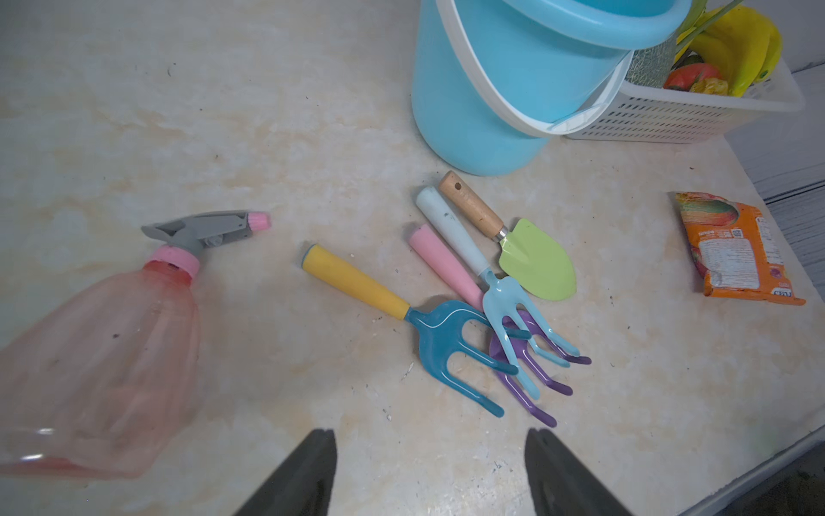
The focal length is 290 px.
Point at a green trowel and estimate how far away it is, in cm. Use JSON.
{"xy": [535, 263], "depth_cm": 31.9}
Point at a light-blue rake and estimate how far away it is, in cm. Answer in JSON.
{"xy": [502, 296], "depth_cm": 28.7}
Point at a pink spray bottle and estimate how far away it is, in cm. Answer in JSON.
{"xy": [103, 366], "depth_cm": 15.5}
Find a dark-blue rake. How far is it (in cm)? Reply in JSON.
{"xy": [441, 339], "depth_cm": 25.9}
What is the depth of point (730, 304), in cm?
38.7
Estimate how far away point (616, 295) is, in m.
0.343
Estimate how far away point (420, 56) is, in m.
0.262
